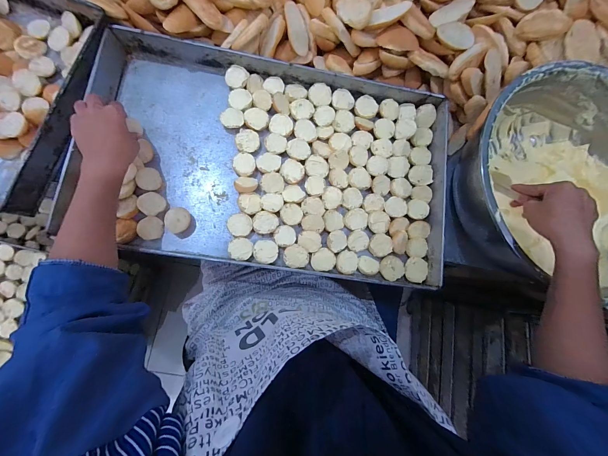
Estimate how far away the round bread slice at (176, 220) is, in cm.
43.8
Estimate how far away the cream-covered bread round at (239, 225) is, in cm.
45.6
